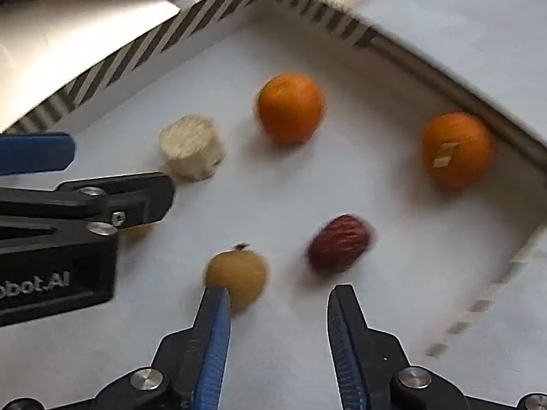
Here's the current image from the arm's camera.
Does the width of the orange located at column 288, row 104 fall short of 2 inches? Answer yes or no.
yes
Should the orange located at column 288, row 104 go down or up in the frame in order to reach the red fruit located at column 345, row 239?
down
